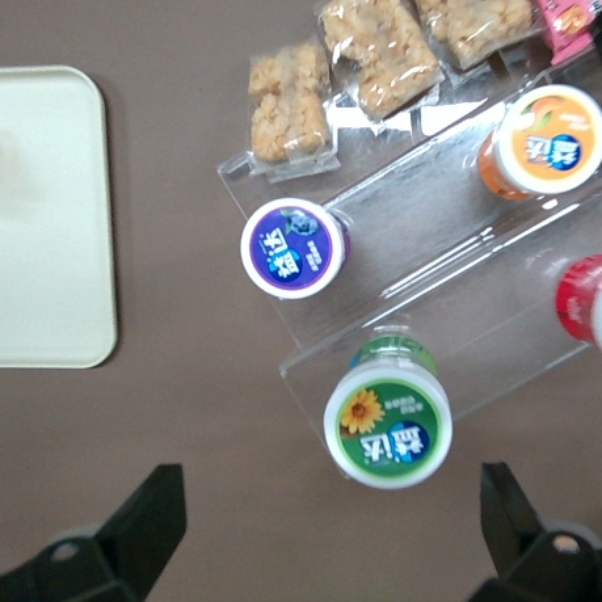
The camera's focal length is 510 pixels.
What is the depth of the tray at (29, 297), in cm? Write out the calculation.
True size ~ 27.2 cm
Edge pixels: (30, 67), (30, 366)
Apparent size = 366 - 67 = 299 px
Distance = focal length * true size / apparent size = 510 * 27.2 / 299 = 46.4 cm
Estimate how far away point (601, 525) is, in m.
0.45
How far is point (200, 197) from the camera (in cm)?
44.8
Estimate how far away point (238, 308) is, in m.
0.46
